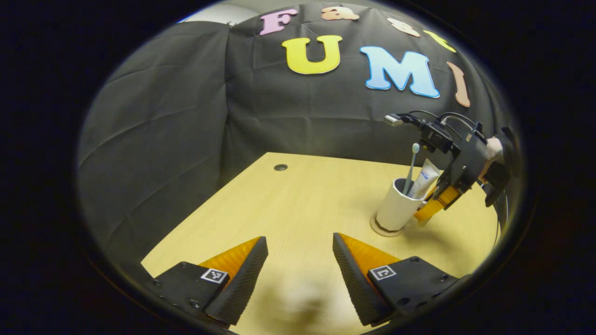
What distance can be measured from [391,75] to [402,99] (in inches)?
5.99

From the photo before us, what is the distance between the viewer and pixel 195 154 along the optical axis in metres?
0.76

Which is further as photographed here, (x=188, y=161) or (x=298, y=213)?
(x=188, y=161)

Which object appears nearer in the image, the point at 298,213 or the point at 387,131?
the point at 298,213

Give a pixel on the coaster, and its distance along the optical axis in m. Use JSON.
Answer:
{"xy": [382, 230], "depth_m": 0.283}

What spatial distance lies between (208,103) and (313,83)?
669 mm

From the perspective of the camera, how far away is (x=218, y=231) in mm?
308

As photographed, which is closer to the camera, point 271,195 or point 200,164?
point 271,195

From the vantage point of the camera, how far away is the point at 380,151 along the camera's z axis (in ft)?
2.16

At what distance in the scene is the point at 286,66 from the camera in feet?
2.13

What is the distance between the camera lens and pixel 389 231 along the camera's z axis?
27.4 centimetres

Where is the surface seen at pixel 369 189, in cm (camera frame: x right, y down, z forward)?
(23.9, 7.5, 44.6)

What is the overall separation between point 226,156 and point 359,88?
0.98m

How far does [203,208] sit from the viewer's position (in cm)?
38.4

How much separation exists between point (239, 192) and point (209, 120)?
2.230 feet

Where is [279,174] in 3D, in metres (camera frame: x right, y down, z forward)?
(-0.071, 0.021, 0.558)

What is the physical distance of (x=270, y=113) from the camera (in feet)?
2.59

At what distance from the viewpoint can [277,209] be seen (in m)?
0.39
